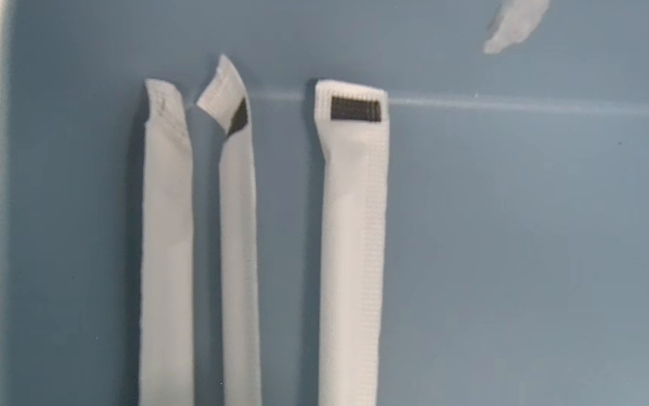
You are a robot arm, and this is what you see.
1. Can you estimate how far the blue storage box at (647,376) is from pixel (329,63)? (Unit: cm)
9.5 cm
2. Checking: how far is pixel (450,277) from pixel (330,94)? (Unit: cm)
4.4 cm
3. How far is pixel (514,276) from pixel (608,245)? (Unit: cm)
2.5 cm
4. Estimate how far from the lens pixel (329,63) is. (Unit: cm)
10.9 cm
